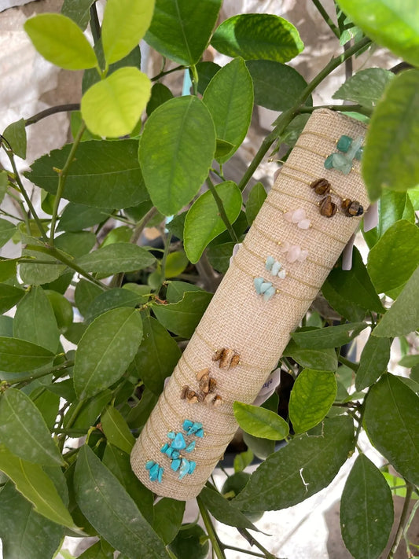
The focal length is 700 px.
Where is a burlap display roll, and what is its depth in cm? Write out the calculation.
Pixel: (251, 310)
Endpoints: (159, 493), (351, 119)
Size in pixels = √((351 − 159)² + (493 − 119)²) = 420 px
Actual size ≈ 30.0 cm
Depth = focal length × actual size ÷ size in pixels = 700 × 30.0 ÷ 420 = 50.0 cm
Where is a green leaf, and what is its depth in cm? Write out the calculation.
Pixel: (299, 468)
Endpoints: (240, 509), (353, 428)
Size in pixels = √((353 − 240)² + (509 − 428)²) = 139 px
Actual size ≈ 10.2 cm
Depth = focal length × actual size ÷ size in pixels = 700 × 10.2 ÷ 139 = 51.4 cm
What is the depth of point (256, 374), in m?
0.516
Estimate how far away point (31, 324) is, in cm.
59.5
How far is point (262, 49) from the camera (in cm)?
57.1
